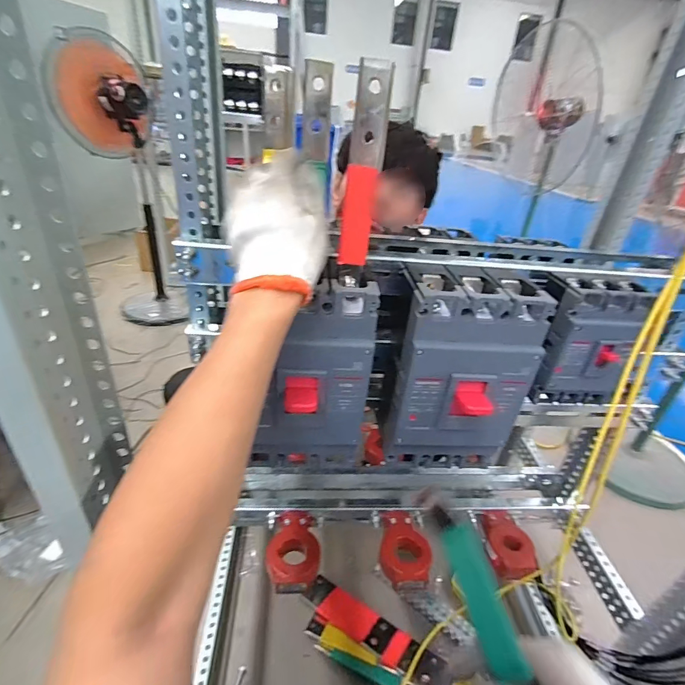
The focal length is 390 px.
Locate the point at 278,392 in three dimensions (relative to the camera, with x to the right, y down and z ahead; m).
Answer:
(-0.070, 0.054, 0.428)

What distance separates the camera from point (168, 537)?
235mm

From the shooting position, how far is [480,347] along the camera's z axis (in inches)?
16.87

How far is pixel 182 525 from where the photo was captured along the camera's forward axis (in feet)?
0.798

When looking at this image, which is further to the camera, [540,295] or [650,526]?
[650,526]

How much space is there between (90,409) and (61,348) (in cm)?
7.0

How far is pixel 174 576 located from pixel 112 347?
5.442ft

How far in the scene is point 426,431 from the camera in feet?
1.578

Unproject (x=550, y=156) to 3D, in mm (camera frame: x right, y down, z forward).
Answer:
(1130, -1012, 2108)

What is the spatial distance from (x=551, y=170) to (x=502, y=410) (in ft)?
7.237

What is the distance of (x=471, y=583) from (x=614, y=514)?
125.7 cm

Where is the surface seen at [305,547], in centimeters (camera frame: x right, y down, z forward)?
(-6.3, 35.0, 66.2)

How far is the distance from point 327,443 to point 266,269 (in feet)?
0.830

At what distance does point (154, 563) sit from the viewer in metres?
0.226

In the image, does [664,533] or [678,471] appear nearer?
[664,533]

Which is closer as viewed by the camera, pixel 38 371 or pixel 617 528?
pixel 38 371

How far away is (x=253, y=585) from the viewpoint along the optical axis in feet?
3.088

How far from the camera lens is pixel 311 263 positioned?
1.113 ft

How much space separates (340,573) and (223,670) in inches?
12.68

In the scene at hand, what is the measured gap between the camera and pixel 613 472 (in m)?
1.358

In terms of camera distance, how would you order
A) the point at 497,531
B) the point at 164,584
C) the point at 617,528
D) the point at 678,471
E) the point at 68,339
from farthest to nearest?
the point at 678,471
the point at 617,528
the point at 497,531
the point at 68,339
the point at 164,584

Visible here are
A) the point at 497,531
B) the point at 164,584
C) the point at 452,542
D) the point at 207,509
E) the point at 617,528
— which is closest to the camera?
the point at 164,584

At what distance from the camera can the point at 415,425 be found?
0.469 meters
